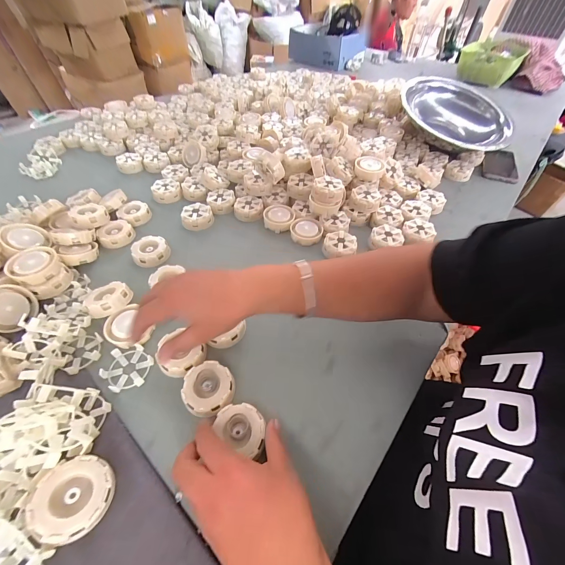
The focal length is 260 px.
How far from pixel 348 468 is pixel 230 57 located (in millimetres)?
2821

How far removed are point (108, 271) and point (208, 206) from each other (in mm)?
218

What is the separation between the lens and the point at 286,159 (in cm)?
56.5

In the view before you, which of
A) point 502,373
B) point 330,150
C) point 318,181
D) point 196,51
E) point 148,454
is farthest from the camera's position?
point 196,51

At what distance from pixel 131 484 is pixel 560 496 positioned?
35.3 centimetres

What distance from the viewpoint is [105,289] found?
15.71 inches

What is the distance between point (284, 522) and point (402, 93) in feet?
2.739

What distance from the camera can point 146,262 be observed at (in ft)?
1.506

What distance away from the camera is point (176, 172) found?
0.607m

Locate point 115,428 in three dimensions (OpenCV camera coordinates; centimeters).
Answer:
(-19.2, 16.9, 30.6)

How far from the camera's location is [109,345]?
0.363m

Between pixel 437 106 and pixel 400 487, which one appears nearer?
pixel 400 487

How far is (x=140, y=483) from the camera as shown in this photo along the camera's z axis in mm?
274

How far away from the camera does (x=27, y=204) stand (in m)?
0.533

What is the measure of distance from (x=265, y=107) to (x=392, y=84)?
0.520 meters

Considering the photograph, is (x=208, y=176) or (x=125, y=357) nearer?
(x=125, y=357)

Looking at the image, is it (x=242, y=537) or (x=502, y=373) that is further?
(x=502, y=373)

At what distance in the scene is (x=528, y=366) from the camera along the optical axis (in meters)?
0.221

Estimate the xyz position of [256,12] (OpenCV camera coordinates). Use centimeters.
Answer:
(-17.1, -175.7, 172.5)

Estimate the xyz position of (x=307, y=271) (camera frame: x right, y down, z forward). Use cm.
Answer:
(2.8, -1.3, 29.8)

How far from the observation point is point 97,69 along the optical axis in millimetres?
1546

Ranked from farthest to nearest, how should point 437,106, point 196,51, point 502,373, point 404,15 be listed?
point 196,51 → point 404,15 → point 437,106 → point 502,373

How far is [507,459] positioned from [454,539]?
0.069 meters
